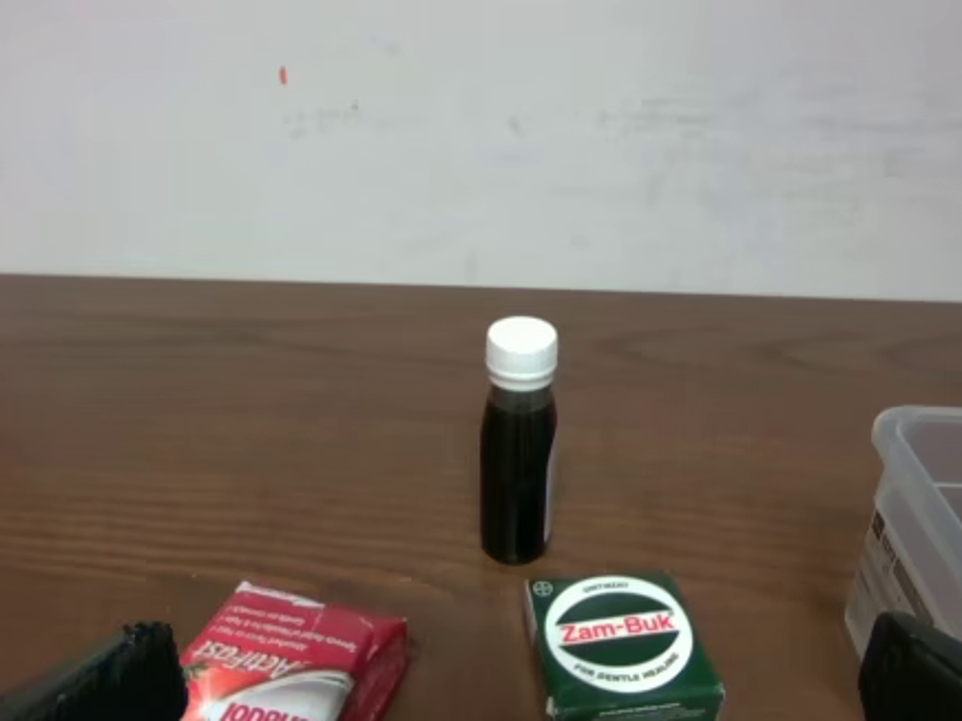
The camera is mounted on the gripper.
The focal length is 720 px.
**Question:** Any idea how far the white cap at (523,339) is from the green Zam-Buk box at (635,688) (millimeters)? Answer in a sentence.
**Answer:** The 3D distance between the white cap at (523,339) and the green Zam-Buk box at (635,688) comes to 138 mm.

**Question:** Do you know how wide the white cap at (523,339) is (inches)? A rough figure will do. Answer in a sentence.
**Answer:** The real width of the white cap at (523,339) is roughly 1 in.

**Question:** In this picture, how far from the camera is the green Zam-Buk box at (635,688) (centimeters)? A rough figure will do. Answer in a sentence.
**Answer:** The green Zam-Buk box at (635,688) sits 26 cm from the camera.

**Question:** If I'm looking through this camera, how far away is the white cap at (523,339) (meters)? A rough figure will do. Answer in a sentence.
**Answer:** From the lens, the white cap at (523,339) is about 0.29 m away.

